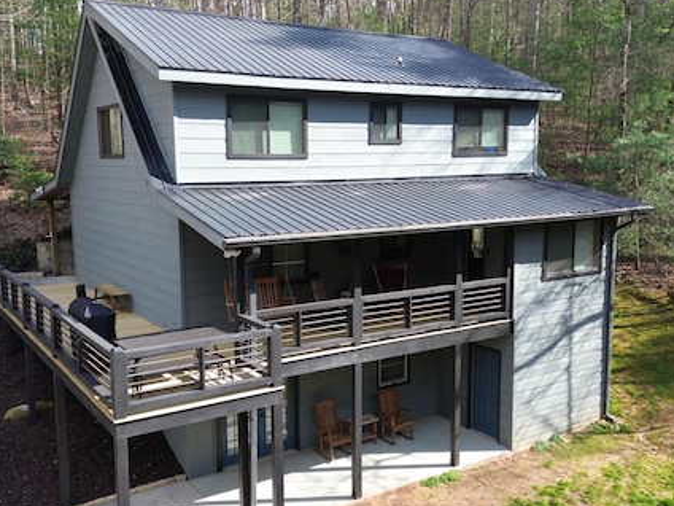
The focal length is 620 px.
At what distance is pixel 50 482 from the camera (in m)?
10.3

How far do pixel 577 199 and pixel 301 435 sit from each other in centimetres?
744

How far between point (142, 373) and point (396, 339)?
4.93 m

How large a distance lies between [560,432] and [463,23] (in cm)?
2460

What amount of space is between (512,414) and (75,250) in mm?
11363

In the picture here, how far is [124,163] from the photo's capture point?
12.1 meters

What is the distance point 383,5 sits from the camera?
1298 inches

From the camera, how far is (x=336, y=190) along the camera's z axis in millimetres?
11892

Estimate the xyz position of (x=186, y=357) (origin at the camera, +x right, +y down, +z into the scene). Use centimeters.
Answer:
(-224, 156, 924)

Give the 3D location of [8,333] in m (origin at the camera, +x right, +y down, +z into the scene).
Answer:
(-7.40, 1.81, 13.89)

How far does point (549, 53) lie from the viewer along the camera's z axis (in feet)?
73.7

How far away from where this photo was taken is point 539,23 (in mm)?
31210

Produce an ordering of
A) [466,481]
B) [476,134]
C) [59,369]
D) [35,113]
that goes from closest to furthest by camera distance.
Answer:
1. [59,369]
2. [466,481]
3. [476,134]
4. [35,113]

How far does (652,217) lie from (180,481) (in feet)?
48.4

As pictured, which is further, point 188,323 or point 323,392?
point 323,392

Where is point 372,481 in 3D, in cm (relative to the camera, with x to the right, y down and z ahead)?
(64, 408, 1110)

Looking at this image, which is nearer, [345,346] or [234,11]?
[345,346]

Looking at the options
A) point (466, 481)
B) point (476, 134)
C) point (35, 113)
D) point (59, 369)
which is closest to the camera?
point (59, 369)

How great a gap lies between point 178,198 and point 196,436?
4118 mm

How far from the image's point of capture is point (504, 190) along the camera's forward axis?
1341cm

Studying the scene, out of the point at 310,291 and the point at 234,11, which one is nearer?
the point at 310,291

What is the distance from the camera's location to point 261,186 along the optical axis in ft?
37.0

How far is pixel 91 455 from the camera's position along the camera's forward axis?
10983 millimetres
